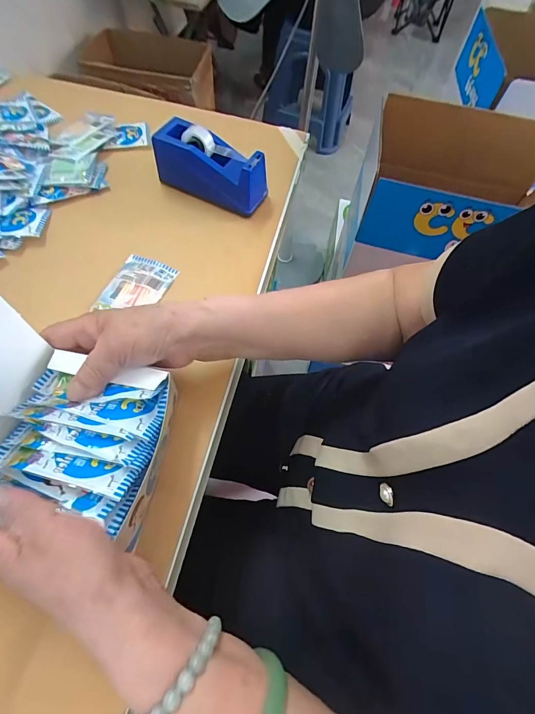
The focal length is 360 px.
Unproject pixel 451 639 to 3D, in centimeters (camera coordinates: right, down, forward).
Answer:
(9.6, 14.8, 18.9)

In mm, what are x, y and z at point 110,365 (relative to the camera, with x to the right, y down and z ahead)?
(-127, 7, 290)

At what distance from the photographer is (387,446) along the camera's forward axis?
26.1cm

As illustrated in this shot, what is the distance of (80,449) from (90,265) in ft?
0.933

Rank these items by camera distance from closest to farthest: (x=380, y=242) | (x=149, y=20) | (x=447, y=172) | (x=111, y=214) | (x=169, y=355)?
(x=169, y=355)
(x=111, y=214)
(x=380, y=242)
(x=447, y=172)
(x=149, y=20)

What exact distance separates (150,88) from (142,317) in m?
1.198

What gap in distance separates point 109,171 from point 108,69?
0.834 metres

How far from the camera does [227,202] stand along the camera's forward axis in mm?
498

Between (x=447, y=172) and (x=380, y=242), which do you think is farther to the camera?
(x=447, y=172)

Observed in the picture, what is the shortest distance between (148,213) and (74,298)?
0.154 metres

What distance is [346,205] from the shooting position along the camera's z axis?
3.658 ft

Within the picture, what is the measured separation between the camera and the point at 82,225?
48.1 cm

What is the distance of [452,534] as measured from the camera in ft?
0.674

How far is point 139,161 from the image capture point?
21.17 inches

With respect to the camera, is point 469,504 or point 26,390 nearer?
point 469,504

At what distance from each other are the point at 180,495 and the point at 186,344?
146mm

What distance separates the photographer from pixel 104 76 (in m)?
1.102

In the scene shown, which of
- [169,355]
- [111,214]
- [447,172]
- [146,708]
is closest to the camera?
[146,708]

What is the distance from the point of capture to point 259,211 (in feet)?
1.679

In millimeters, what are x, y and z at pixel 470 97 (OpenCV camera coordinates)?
(419, -535, 743)

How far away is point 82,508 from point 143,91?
131.9 cm

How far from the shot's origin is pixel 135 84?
3.676 feet

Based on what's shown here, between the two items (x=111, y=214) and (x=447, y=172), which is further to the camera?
(x=447, y=172)
